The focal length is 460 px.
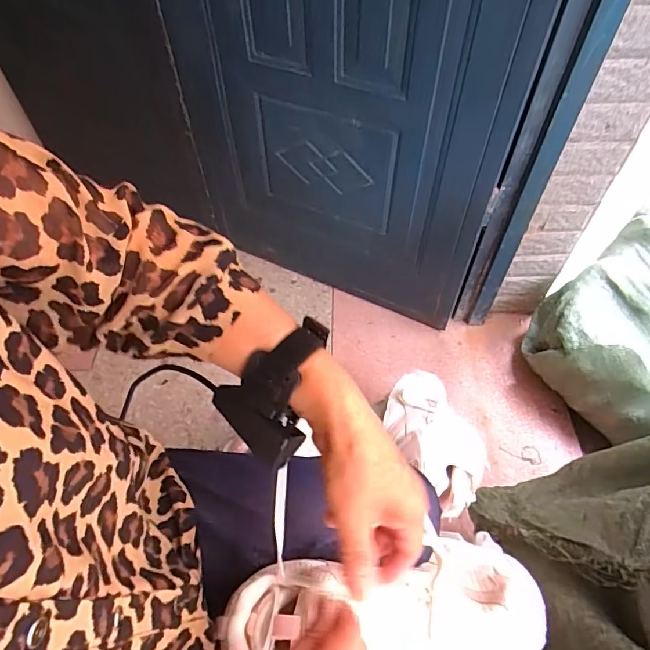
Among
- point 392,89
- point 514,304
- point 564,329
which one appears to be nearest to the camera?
point 392,89

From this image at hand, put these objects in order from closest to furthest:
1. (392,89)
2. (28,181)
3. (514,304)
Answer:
(28,181) < (392,89) < (514,304)

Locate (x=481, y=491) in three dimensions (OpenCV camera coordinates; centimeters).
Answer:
(26.3, 28.0, 78.0)

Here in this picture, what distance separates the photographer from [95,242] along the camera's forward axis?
0.898ft

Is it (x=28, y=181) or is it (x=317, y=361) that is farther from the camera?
(x=317, y=361)

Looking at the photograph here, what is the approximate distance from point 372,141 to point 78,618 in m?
0.764

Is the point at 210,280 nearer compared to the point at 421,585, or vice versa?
the point at 210,280

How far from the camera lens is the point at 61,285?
282 mm

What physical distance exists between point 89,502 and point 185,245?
167 millimetres

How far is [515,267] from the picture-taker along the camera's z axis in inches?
39.68

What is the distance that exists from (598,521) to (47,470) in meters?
0.643

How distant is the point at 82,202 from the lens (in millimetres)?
264

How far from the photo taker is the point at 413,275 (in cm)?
100.2

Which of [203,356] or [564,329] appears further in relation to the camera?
[564,329]

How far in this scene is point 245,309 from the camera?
299mm

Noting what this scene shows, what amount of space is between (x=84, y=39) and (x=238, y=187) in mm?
447

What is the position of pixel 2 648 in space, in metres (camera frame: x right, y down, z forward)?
(-0.124, 0.125, 0.179)

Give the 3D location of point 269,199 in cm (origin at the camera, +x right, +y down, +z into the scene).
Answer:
(-12.1, -27.4, 101.5)

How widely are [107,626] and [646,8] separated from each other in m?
0.867

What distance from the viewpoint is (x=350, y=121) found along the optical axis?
78.9 centimetres

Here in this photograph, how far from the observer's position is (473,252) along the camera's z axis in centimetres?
91.2

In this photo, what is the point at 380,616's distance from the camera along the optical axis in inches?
14.37

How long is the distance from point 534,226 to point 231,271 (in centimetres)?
78.1
